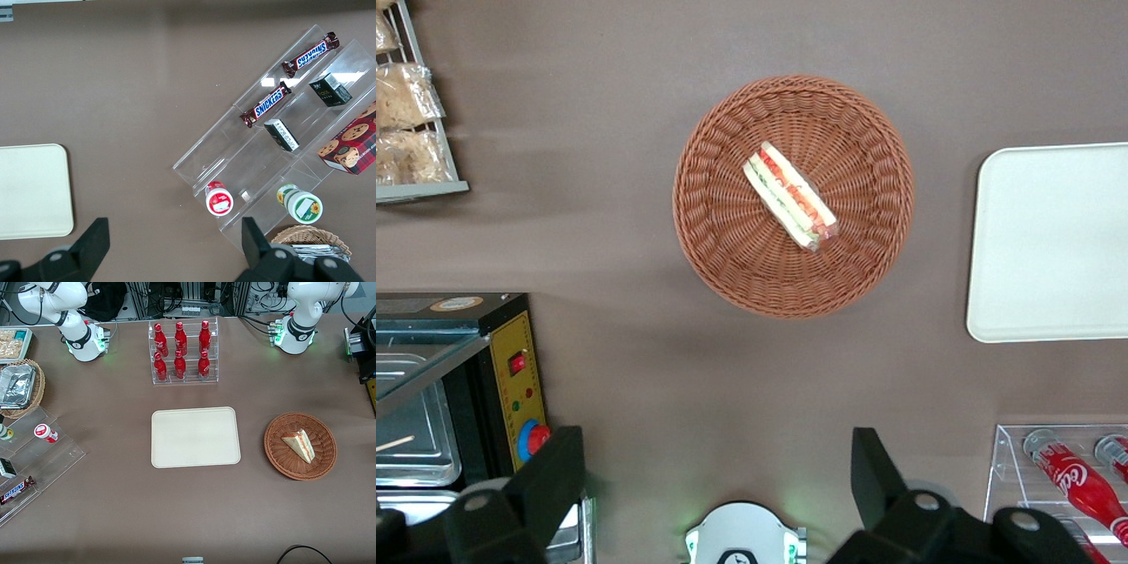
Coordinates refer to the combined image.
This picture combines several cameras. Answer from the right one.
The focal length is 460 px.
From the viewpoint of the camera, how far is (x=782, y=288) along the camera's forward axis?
61.9 centimetres

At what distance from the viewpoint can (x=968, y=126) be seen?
57.4 cm

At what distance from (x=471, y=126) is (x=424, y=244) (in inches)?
7.37

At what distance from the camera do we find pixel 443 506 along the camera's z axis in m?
0.62

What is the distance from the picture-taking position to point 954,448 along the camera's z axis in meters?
0.71

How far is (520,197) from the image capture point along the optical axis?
0.62 m

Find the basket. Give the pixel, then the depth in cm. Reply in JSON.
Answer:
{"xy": [718, 251], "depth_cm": 61.1}

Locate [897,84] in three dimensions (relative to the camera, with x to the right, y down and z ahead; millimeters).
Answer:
(178, -252, 564)

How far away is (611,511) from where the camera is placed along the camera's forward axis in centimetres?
76.6

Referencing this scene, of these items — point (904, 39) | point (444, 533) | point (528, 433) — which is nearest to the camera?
point (444, 533)

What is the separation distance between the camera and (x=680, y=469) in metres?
0.74

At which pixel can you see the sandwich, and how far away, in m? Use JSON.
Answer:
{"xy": [790, 195], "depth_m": 0.509}

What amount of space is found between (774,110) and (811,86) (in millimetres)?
60

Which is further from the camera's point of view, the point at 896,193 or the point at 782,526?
the point at 782,526

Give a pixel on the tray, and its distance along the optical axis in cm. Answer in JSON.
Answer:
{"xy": [1052, 247], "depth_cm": 61.0}

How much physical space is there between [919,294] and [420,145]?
677mm

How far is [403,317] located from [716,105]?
18.16 inches

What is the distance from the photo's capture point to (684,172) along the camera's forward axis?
54.8cm

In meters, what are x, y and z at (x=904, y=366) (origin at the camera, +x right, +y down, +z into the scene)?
(0.220, 0.117, 0.671)

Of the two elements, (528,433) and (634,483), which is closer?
(528,433)
